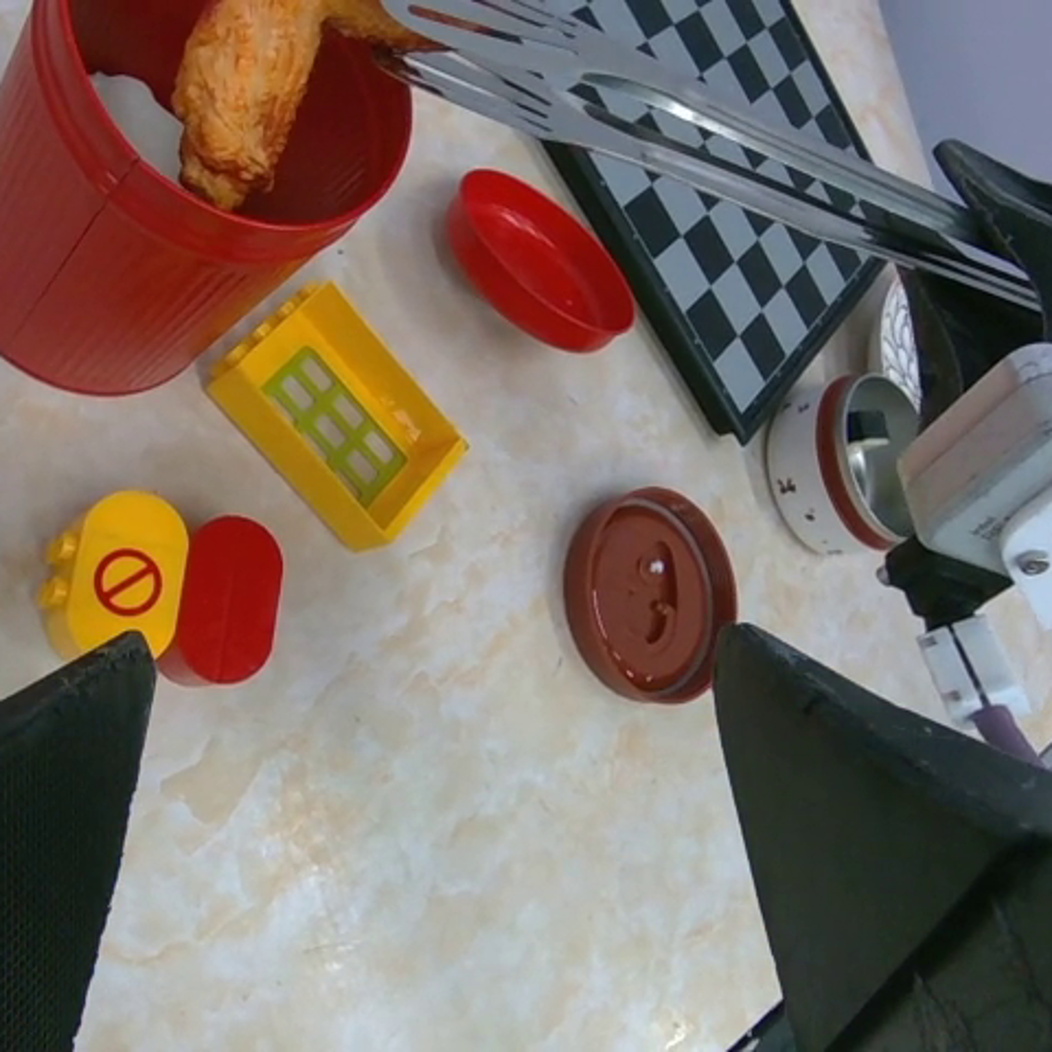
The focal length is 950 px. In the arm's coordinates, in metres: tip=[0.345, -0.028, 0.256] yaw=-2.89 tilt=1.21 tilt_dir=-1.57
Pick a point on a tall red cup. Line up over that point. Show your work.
Tall red cup: at (132, 244)
Spot straight below the gripper: (77, 727)
Offset right in the image ≈ -0.026 m, after correcting for the viewing angle (in raw pixels, the point is right of the landing spot)
Offset up in the image ≈ 0.122 m
Image right, in the arm's axes = (cos(yaw), sin(yaw)) = (cos(-2.89), sin(-2.89)) = (-0.969, -0.249)
Image up, in the arm's axes = (-sin(yaw), cos(yaw)) = (0.249, -0.969)
Move = offset right × image right + offset up × image up = -0.026 × (-0.969, -0.249) + 0.122 × (0.249, -0.969) = (0.056, -0.112) m
Target = tip + move = (0.345, -0.028) + (0.056, -0.112) = (0.401, -0.140) m
Distance to move = √(0.056² + (-0.112)²) = 0.125 m
Lined up before moving (within 0.02 m)? 0.125 ≥ 0.02, so no
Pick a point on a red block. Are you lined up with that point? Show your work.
Red block: at (226, 599)
Spot straight below the gripper: (77, 727)
Offset right in the image ≈ 0.042 m
Offset up in the image ≈ 0.046 m
Image right, in the arm's axes = (cos(yaw), sin(yaw)) = (cos(-2.89), sin(-2.89)) = (-0.969, -0.249)
Image up, in the arm's axes = (-sin(yaw), cos(yaw)) = (0.249, -0.969)
Move = offset right × image right + offset up × image up = 0.042 × (-0.969, -0.249) + 0.046 × (0.249, -0.969) = (-0.029, -0.055) m
Target = tip + move = (0.345, -0.028) + (-0.029, -0.055) = (0.316, -0.083) m
Distance to move = √((-0.029)² + (-0.055)²) = 0.062 m
Lined up (within 0.02 m)? 0.062 ≥ 0.02, so no
